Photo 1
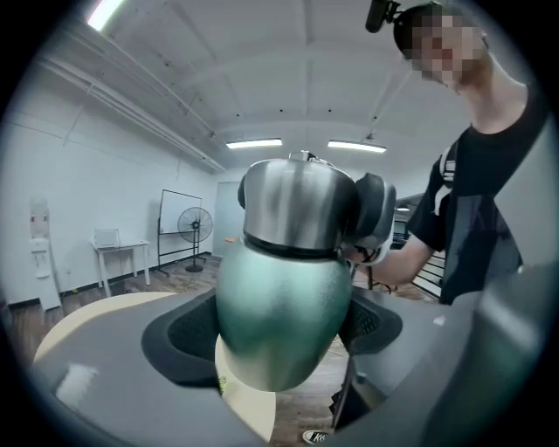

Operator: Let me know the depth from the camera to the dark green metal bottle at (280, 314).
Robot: 0.08 m
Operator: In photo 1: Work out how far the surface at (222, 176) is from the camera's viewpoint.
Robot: 3.85 m
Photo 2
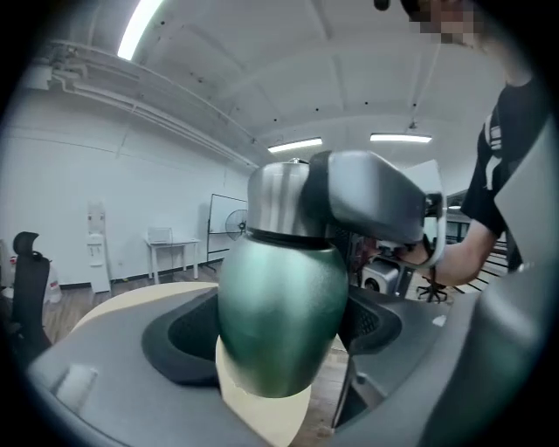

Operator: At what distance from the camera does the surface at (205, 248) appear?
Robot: 2.85 m
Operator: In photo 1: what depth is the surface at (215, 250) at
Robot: 3.84 m
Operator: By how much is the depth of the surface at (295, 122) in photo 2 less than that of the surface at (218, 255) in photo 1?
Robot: 1.18 m
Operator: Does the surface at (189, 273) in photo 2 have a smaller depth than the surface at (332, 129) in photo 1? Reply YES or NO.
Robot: YES
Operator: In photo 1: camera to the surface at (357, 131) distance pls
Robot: 2.61 m
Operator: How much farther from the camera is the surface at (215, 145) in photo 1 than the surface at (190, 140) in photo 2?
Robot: 1.08 m
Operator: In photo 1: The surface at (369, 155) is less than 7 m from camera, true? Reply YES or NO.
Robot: YES
